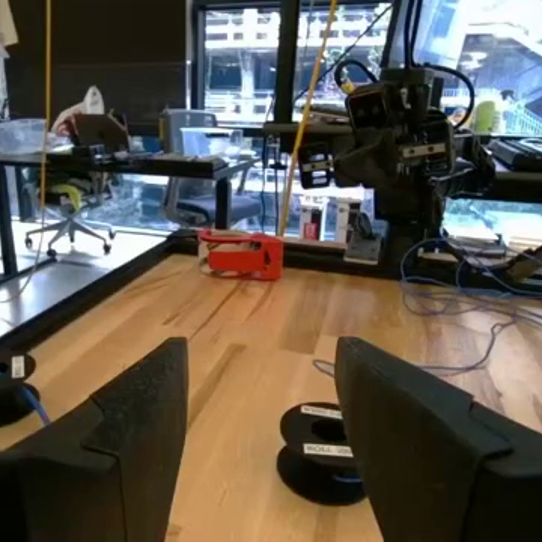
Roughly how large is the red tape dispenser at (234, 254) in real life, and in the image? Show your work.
True size: about 12.1 cm
Endpoints: (199, 252), (282, 257)
Size in the image = sqrt((282 - 199)^2 + (257 - 252)^2) = 83 px
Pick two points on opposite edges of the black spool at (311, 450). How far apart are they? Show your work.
True size: about 7.0 cm
Endpoints: (297, 405), (328, 504)
Size in the image = sqrt((328 - 297)^2 + (504 - 405)^2) = 104 px
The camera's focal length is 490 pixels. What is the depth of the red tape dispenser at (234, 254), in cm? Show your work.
Depth = focal length * true size / size in the image = 490 * 12.1 / 83 = 71.4 cm
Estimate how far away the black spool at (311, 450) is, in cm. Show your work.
Depth = focal length * true size / size in the image = 490 * 7.0 / 104 = 33.0 cm
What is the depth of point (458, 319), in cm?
58.8
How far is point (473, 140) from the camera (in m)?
0.800
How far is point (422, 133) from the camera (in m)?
0.545
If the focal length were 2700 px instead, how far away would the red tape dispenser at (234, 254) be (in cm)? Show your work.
Depth = focal length * true size / size in the image = 2700 * 12.1 / 83 = 393.6 cm
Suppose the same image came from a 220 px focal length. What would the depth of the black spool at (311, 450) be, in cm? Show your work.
Depth = focal length * true size / size in the image = 220 * 7.0 / 104 = 14.8 cm
